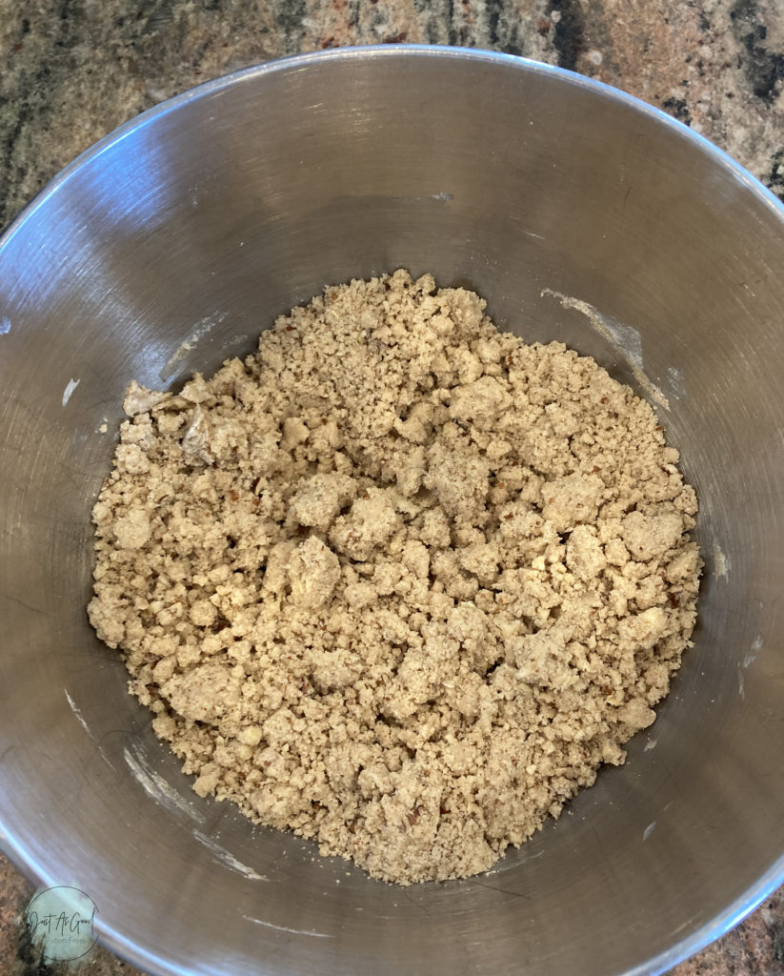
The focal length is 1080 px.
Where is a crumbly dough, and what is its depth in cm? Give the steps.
Location: (396, 578)
Opposite edges: (93, 519), (693, 621)
Apparent size = √((693 − 93)² + (621 − 519)²) = 609 px
Physical size ≈ 16.5 cm
Distance from the camera = focal length × physical size / apparent size = 1080 × 16.5 / 609 = 29.3 cm
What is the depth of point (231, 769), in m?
0.28
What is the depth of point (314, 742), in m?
0.28
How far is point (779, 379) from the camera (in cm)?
27.4
